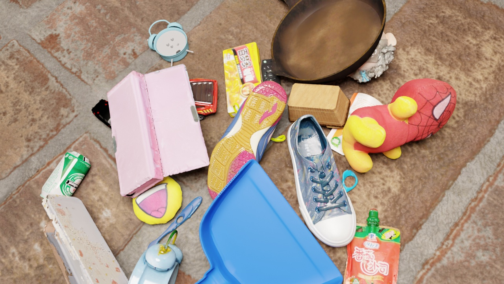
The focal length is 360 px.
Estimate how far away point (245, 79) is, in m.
0.73
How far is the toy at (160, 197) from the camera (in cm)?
67.0
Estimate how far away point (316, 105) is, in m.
0.65
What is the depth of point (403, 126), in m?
0.57
